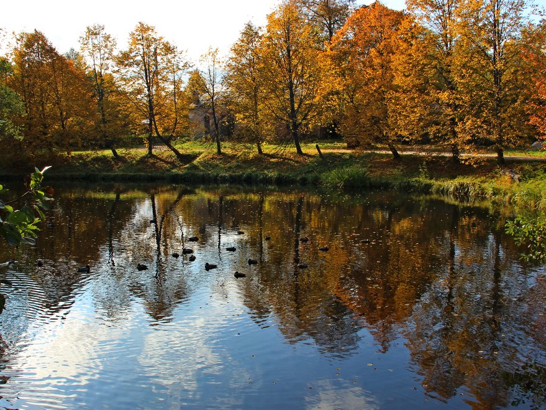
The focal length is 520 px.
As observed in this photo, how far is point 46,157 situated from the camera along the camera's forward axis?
140 ft

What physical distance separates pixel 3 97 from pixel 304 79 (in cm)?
2124

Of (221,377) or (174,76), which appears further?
(174,76)

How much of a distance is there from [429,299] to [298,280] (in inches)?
134

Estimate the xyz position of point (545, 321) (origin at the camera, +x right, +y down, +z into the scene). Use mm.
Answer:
(5597, 2410, 10948)

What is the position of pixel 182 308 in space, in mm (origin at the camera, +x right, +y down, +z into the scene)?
(-2091, 2386, 11825)

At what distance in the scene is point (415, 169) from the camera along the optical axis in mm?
34841

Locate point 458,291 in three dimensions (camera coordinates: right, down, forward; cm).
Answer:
(461, 216, 1318)

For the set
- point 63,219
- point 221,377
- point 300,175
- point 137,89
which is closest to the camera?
point 221,377

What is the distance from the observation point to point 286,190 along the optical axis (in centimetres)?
3454

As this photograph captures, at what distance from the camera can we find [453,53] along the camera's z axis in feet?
104

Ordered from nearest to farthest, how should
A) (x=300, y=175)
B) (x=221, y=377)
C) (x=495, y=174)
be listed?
(x=221, y=377), (x=495, y=174), (x=300, y=175)

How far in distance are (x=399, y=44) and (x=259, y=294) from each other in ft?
86.6

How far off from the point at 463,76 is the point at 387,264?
1991cm

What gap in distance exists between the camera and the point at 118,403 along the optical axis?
25.4ft

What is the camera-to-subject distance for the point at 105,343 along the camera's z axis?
32.4 feet

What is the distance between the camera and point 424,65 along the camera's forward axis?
33.8 m

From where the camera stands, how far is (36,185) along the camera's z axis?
406cm

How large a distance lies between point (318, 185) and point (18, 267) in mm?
23892

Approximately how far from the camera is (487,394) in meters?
8.12

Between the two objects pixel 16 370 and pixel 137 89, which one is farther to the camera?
pixel 137 89

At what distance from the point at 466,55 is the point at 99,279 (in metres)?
25.7

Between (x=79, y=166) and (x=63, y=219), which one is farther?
(x=79, y=166)
